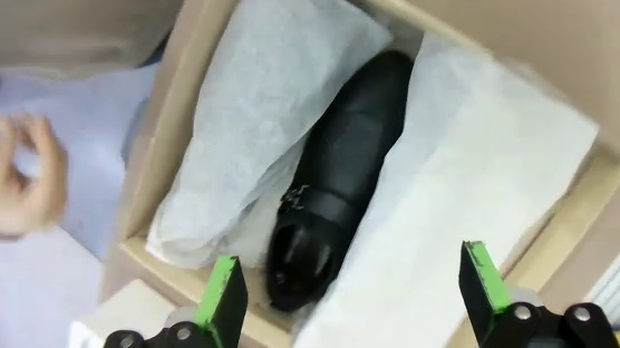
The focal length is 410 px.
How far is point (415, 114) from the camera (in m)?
0.30
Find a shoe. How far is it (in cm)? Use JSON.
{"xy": [335, 175], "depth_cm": 35.8}
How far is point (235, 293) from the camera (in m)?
0.12
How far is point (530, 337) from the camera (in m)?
0.09
